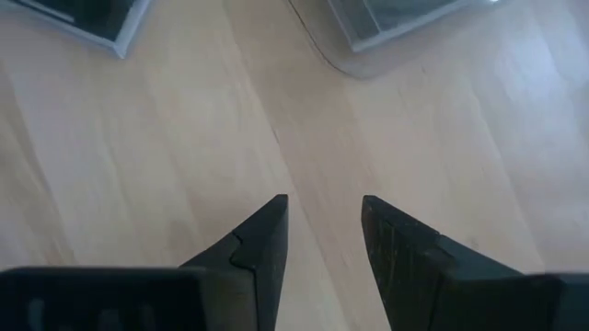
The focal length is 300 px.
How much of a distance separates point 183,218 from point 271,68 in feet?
0.280

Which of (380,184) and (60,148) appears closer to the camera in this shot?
(60,148)

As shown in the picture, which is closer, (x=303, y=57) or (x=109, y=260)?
(x=109, y=260)

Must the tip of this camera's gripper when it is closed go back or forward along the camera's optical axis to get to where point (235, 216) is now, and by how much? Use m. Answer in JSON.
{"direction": "forward", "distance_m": 0.027}

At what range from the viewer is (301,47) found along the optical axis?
16.1 cm

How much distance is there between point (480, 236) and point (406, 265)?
0.460ft

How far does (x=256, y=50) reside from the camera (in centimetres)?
15.2

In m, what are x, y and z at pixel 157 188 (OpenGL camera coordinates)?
(-0.059, -0.010, -0.127)

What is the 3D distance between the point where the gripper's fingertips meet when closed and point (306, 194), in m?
0.040

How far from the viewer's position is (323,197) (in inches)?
5.97

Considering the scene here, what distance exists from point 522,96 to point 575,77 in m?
0.070

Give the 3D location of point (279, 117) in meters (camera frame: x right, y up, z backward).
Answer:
(-0.007, 0.025, -0.151)

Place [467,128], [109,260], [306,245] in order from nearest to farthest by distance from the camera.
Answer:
[109,260] < [306,245] < [467,128]

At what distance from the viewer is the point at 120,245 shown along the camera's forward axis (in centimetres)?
12.0

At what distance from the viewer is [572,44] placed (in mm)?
246

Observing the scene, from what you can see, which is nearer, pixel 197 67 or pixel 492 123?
pixel 197 67

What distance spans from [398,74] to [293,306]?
0.143 meters

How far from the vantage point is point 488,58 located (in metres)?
0.209

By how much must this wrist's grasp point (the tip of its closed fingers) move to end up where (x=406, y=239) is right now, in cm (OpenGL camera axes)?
(1.8, 0.0, 3.5)

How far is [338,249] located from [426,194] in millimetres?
65

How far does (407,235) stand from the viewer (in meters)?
0.076

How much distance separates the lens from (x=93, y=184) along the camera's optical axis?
120 millimetres

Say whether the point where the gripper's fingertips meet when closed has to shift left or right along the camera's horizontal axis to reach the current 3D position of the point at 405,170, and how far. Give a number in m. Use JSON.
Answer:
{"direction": "right", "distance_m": 0.054}

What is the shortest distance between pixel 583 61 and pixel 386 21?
0.197 metres

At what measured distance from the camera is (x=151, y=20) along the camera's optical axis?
0.138 m

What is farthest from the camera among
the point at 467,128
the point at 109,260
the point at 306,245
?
the point at 467,128

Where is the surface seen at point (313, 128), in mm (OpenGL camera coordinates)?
(10, 20, -156)
